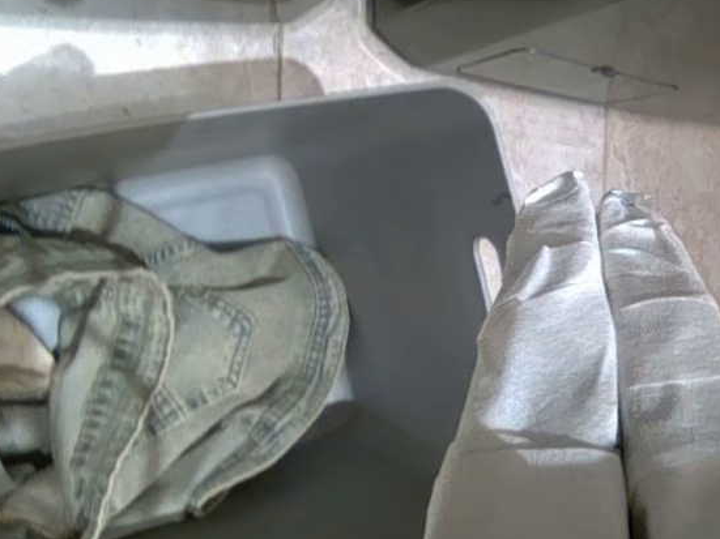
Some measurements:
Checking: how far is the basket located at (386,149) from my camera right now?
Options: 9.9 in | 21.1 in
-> 21.1 in
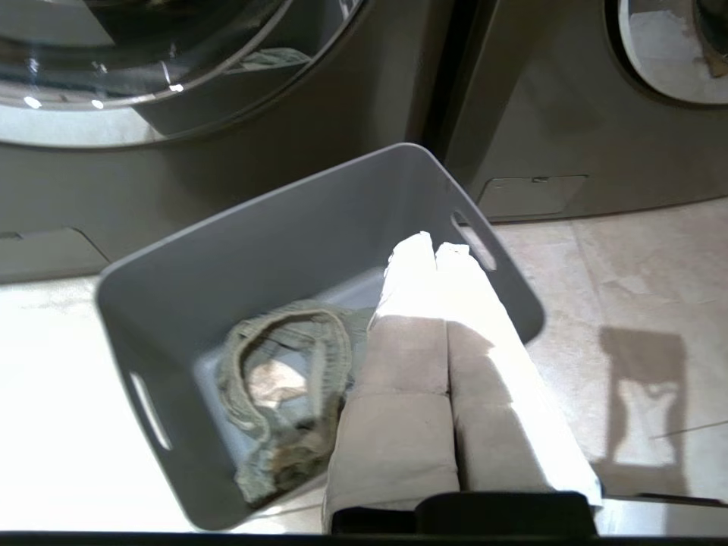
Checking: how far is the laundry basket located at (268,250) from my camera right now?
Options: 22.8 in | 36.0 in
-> 22.8 in
